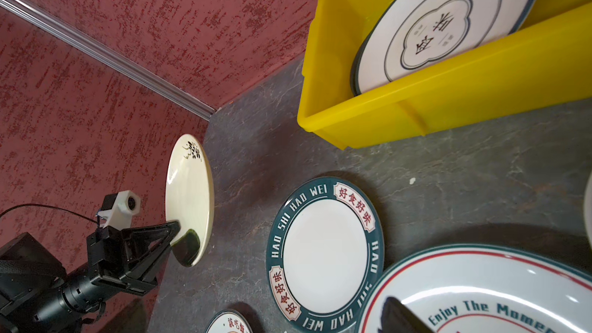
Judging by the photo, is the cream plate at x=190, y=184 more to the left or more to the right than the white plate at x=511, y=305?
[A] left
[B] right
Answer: [A] left
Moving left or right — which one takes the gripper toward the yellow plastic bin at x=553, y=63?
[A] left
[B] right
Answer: [B] right
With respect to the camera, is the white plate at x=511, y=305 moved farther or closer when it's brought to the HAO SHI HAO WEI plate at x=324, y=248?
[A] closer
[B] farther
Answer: [B] farther
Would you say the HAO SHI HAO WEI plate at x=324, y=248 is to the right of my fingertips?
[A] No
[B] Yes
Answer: [B] Yes
